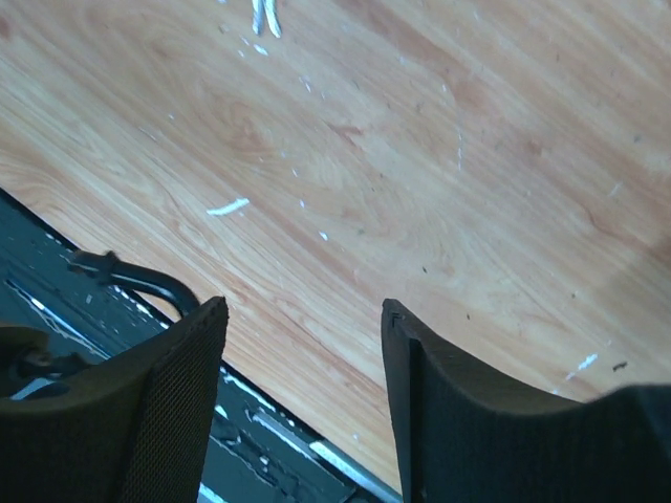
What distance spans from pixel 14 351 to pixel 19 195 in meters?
0.288

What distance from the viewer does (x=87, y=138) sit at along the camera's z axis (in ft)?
1.070

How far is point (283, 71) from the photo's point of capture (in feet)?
0.925

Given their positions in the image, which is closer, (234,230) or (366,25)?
(366,25)

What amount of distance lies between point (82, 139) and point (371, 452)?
0.326m

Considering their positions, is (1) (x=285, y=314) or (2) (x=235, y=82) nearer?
(2) (x=235, y=82)

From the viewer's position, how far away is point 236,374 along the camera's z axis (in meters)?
0.365

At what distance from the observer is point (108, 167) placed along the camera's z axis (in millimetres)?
330

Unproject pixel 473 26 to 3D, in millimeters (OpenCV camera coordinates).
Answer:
(77, -126, 253)

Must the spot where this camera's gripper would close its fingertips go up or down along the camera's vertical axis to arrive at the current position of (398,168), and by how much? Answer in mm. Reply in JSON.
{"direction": "up", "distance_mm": 71}

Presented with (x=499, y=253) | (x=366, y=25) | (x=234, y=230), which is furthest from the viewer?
(x=234, y=230)

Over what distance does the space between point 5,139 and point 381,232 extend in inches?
11.83

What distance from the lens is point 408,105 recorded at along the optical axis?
27.3 centimetres

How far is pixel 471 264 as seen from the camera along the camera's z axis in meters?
0.294

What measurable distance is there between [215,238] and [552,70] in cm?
24.0

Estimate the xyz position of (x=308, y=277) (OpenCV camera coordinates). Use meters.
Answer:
(-0.019, 0.018, 0.322)

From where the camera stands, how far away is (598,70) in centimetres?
24.7

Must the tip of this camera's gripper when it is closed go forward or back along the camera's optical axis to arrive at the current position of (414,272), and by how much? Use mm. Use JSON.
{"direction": "forward", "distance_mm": 155}

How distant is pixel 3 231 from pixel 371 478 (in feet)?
1.209

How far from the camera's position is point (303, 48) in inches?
10.83

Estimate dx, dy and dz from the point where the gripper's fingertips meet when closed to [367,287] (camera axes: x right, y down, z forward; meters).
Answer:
(0.032, 0.006, 0.166)

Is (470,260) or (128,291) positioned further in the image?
(128,291)

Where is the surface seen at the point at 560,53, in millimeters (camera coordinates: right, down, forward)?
(123, -108, 248)

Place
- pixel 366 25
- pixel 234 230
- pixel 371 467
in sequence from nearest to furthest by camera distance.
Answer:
pixel 366 25, pixel 234 230, pixel 371 467

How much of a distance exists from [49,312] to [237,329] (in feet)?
0.576

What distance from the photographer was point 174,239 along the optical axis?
33.6 centimetres

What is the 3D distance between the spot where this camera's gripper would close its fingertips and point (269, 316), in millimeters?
197
